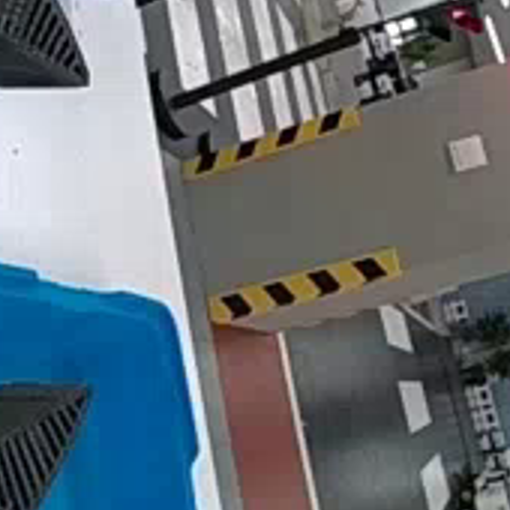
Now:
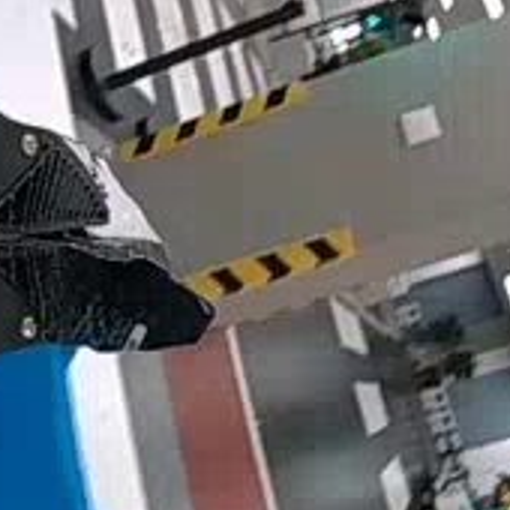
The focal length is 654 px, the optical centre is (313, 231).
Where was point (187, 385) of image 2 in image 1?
[239, 385]
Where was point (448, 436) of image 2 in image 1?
[491, 434]
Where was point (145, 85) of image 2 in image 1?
[208, 103]
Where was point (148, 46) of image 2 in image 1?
[210, 61]
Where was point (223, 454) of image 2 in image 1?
[271, 452]
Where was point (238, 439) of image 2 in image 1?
[285, 438]
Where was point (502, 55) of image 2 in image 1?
out of view
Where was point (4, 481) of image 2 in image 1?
out of view
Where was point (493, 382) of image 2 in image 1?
out of view
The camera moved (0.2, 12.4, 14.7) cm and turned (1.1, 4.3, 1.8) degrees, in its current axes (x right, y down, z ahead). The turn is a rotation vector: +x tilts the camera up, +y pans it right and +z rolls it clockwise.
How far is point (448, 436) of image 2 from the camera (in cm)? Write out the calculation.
Match in image 1: (491, 434)
Lens distortion: small
Corrected for the turn = (491, 434) rotated by (-1.1, -4.3, -1.8) degrees = (447, 439)
Parallax in y = 439 − 436 = 3 px, too small to triangulate
Depth ≈ 1099.2 cm
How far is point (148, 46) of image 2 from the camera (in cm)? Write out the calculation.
Match in image 1: (210, 61)
Lens distortion: small
Corrected for the turn = (210, 61) rotated by (-1.1, -4.3, -1.8) degrees = (154, 76)
Parallax in y = 76 − 46 = 30 px
Pixels from centre = 76 − 231 = -155 px
Depth = (focal length × move down − pixels from centre × move ahead) ÷ parallax = (654 × 12.4 − (-155) × 14.7) ÷ 30 = (8109.6 − (-2278.5)) ÷ 30 = 10388.1 ÷ 30 = 346.3 cm
